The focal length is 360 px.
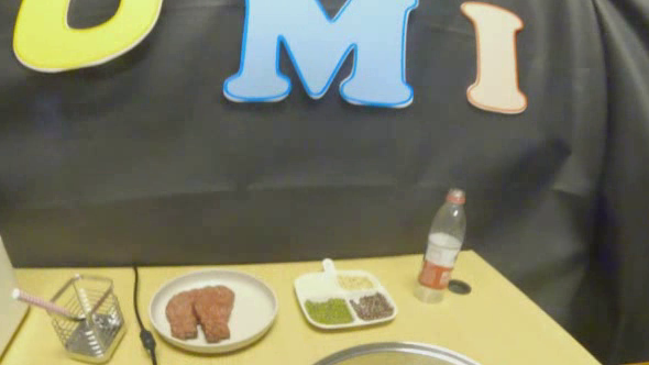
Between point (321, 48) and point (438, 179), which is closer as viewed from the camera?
point (321, 48)

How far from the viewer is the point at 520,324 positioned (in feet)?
1.89

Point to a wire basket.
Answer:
[87, 313]

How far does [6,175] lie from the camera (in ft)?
1.68

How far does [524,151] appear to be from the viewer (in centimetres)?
84.1

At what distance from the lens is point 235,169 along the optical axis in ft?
2.22

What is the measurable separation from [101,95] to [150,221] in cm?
31.2

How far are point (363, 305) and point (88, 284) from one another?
564 millimetres

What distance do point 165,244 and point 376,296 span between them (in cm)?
45.3

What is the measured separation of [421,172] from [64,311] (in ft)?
2.48

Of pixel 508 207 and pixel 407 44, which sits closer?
pixel 407 44

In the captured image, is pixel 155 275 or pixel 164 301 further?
pixel 155 275

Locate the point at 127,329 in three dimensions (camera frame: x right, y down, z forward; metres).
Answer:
(-0.340, 0.276, 0.484)

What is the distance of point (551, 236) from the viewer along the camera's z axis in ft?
3.05

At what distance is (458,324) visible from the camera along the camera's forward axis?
578 millimetres

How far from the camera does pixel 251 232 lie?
721 mm

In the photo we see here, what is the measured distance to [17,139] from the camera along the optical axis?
1.661 ft

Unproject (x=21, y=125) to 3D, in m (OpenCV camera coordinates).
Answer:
(-0.592, -0.167, 0.504)
